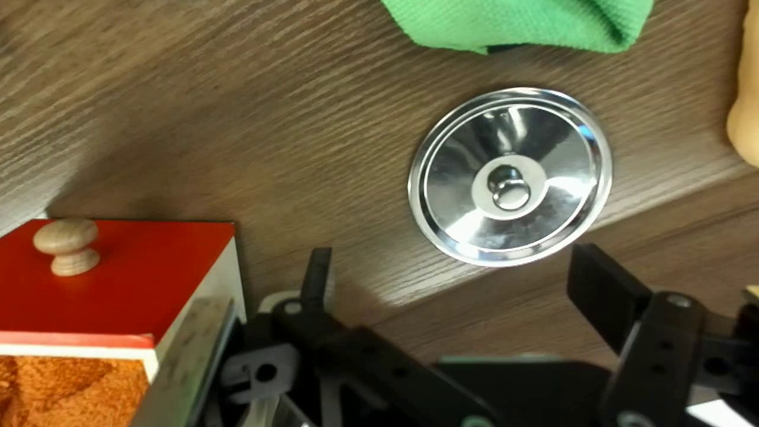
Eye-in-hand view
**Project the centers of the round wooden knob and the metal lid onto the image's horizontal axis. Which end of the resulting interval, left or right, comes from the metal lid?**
right

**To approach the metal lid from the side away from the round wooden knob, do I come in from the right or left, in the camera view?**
right

